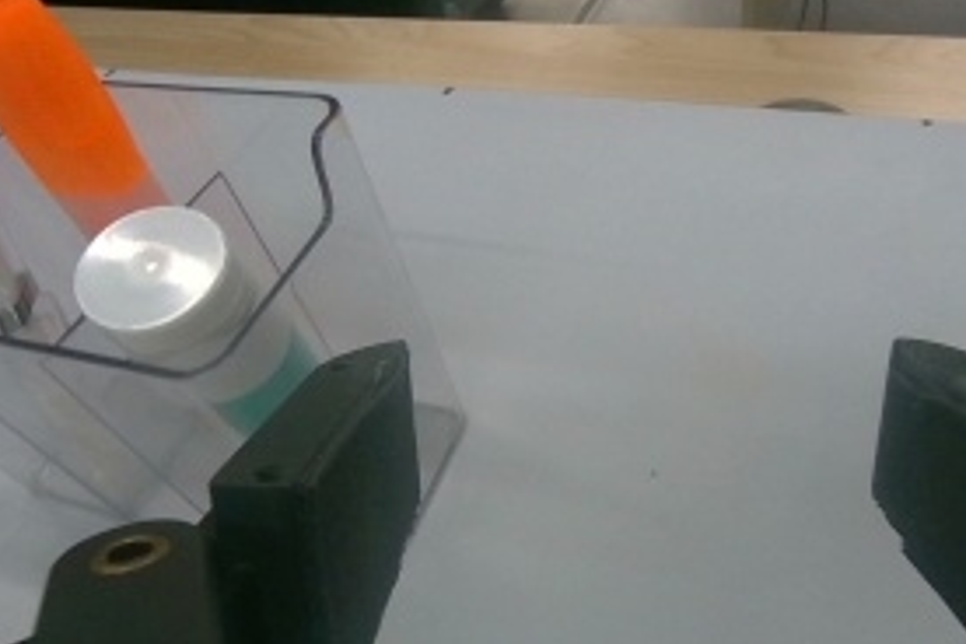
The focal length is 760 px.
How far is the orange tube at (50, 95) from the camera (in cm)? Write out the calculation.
Physical size ≈ 2.2 cm
Edge pixels: (5, 132), (89, 64)
Apparent size = sqrt((89 - 5)^2 + (132 - 64)^2) = 108 px
Distance = focal length * physical size / apparent size = 760 * 2.2 / 108 = 15.5 cm
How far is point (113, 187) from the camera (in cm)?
16.7
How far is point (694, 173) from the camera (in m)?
0.285
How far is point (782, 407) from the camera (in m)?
0.215
